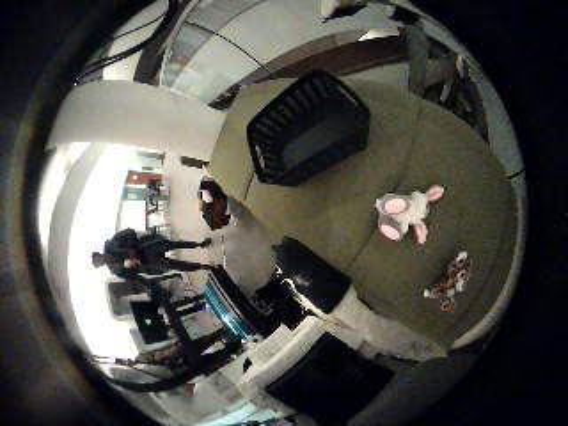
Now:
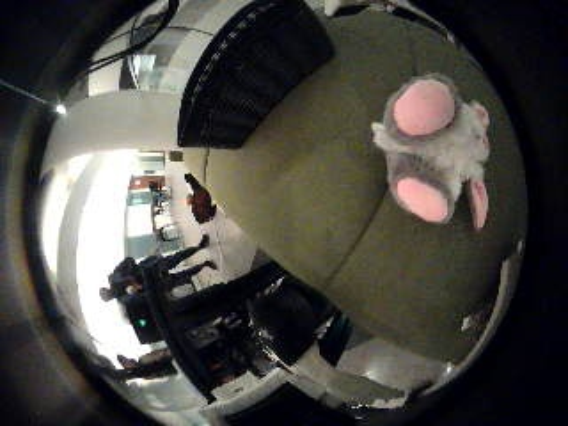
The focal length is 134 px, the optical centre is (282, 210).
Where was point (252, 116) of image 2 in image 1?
[311, 172]
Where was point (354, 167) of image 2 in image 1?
[362, 213]
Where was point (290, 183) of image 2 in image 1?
[328, 215]
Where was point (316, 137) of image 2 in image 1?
[346, 195]
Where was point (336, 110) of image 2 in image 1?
[358, 183]
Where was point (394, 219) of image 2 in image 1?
[378, 237]
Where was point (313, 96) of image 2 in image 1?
[347, 170]
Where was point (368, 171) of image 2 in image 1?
[368, 215]
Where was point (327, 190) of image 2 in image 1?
[348, 222]
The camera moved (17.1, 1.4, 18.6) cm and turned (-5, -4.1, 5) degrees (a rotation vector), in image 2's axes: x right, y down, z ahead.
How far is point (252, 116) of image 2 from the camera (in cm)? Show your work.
Same point in image 1: (311, 172)
Lens distortion: too large to triangulate
Depth by eye ≈ 22.6 cm
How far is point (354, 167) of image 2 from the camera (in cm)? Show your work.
Same point in image 1: (362, 213)
Lens distortion: too large to triangulate
Depth by eye ≈ 16.7 cm
